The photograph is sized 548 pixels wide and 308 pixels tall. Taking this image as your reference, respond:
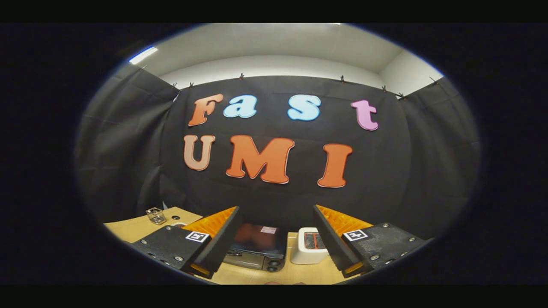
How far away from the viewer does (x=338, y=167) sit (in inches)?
29.27

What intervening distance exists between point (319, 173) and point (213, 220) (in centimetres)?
71.0

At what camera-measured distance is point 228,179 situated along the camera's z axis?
0.821 metres

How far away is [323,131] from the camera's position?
30.54 inches

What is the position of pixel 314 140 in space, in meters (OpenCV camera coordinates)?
(0.212, -0.123, 0.776)

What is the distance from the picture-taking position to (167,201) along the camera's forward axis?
929mm

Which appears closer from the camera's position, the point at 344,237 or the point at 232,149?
the point at 344,237

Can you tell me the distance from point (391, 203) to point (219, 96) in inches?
60.34

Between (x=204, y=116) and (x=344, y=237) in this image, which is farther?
(x=204, y=116)

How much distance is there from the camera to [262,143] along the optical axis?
0.807 m

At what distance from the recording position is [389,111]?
0.753m

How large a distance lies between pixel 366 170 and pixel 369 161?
0.068 m

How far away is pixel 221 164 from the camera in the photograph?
83.5 cm

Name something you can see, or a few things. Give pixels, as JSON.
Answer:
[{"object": "wooden table", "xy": [132, 229]}]

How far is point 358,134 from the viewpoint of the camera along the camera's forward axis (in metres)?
0.757

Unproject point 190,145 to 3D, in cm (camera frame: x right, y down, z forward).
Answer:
(-64.1, -12.2, 88.8)

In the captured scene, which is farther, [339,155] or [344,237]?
[339,155]

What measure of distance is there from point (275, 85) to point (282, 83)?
0.173 feet
